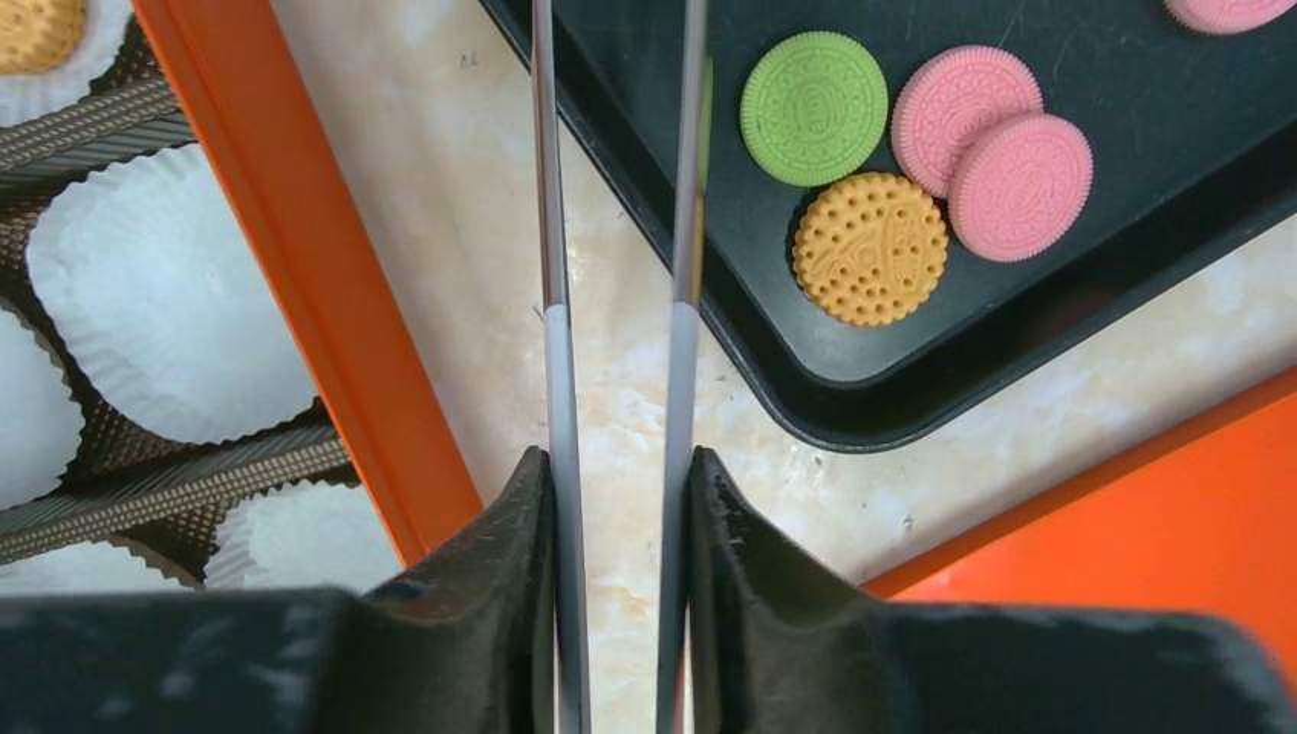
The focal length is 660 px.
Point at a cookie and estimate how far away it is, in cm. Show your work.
Location: (869, 248)
Edges: (822, 308), (919, 188)
Size in the image = sqrt((919 - 822)^2 + (308 - 188)^2) = 154 px
Real size ≈ 4.7 cm
Depth = focal length * real size / size in the image = 660 * 4.7 / 154 = 20.1 cm
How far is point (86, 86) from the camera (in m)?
0.199
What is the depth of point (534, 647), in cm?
8.0
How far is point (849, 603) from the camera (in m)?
0.069
